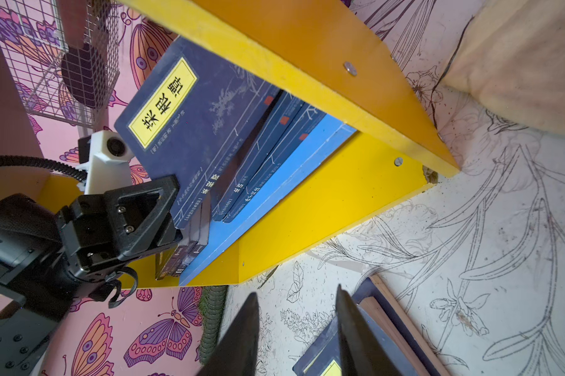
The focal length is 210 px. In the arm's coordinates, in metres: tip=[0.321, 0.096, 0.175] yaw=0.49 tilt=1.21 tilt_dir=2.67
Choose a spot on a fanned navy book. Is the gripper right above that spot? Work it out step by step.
Fanned navy book: at (191, 115)
Where the gripper would land: (455, 291)
Offset right in the picture ≈ -0.097 m
Offset up in the picture ≈ 0.143 m
Picture right, in the arm's axes = (cos(yaw), sin(yaw)) = (cos(0.49), sin(0.49)) = (0.882, 0.471)
Picture up, in the arm's axes = (-sin(yaw), cos(yaw)) = (-0.471, 0.882)
Move = offset right · picture right + offset up · picture up = -0.097 · (0.882, 0.471) + 0.143 · (-0.471, 0.882) = (-0.153, 0.080) m
Target = tip + move = (0.321, 0.096) + (-0.153, 0.080) = (0.168, 0.176) m
Length of the move = √((-0.153)² + 0.080²) = 0.173 m
Lined up (within 0.02 m)? 0.173 ≥ 0.02, so no
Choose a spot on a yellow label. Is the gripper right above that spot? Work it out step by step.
Yellow label: at (149, 121)
Where the gripper would land: (455, 291)
Offset right in the picture ≈ -0.140 m
Offset up in the picture ≈ 0.148 m
Picture right, in the arm's axes = (cos(yaw), sin(yaw)) = (cos(0.49), sin(0.49)) = (0.882, 0.471)
Picture up, in the arm's axes = (-sin(yaw), cos(yaw)) = (-0.471, 0.882)
Move = offset right · picture right + offset up · picture up = -0.140 · (0.882, 0.471) + 0.148 · (-0.471, 0.882) = (-0.193, 0.065) m
Target = tip + move = (0.321, 0.096) + (-0.193, 0.065) = (0.128, 0.161) m
Length of the move = √((-0.193)² + 0.065²) = 0.204 m
Lined up (within 0.02 m)? 0.204 ≥ 0.02, so no
